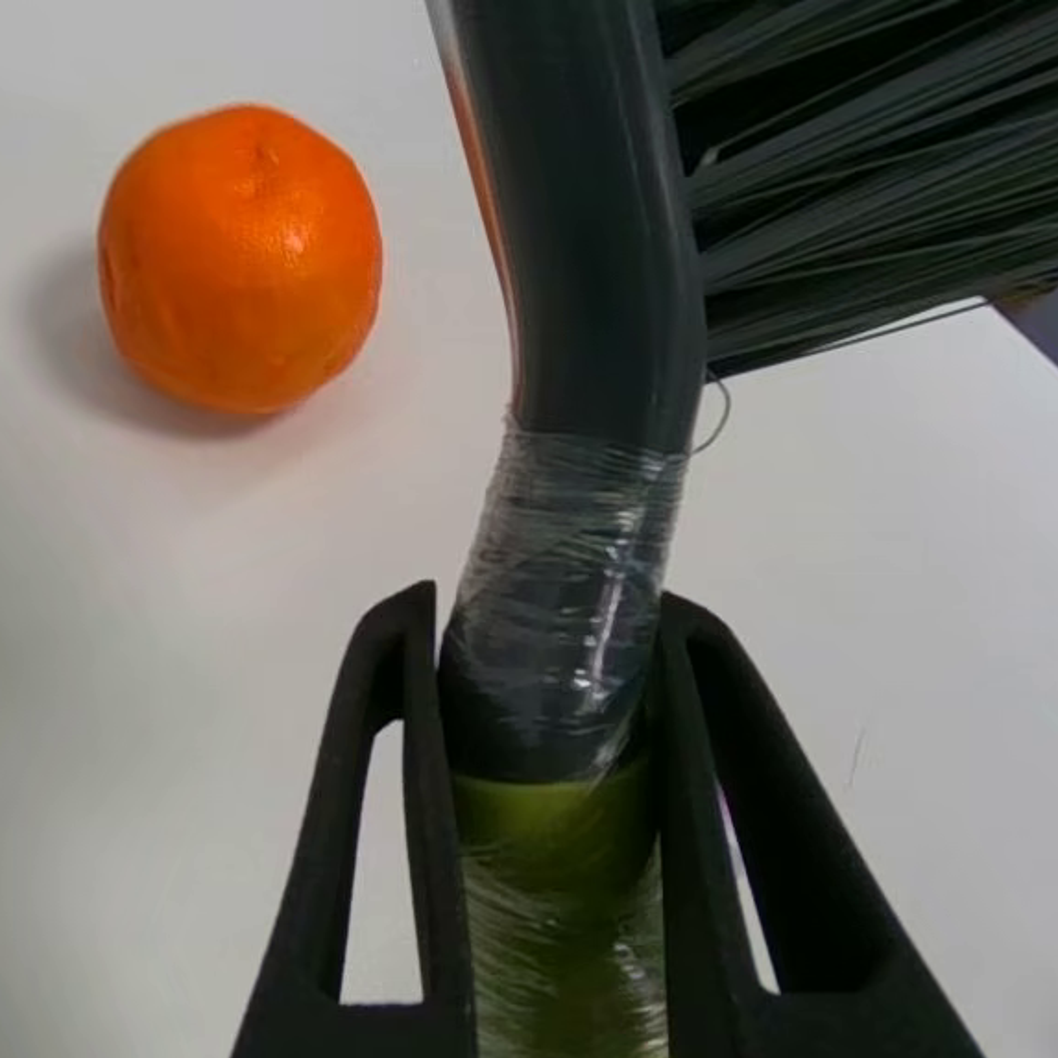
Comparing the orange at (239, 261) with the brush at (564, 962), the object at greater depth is the orange.
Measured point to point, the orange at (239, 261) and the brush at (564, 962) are 21.7 cm apart.
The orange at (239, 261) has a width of 7.0 cm.
